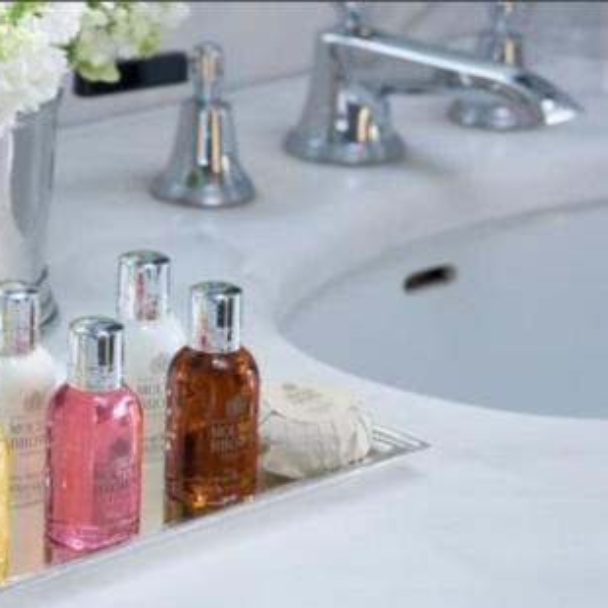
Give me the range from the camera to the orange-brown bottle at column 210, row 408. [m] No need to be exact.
1.5m.

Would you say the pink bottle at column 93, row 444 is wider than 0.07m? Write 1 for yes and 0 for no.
0

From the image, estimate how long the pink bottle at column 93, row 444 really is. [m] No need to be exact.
0.1m.

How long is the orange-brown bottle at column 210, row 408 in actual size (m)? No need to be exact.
0.1m.

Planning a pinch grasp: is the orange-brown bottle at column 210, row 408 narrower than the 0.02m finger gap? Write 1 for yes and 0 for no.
0

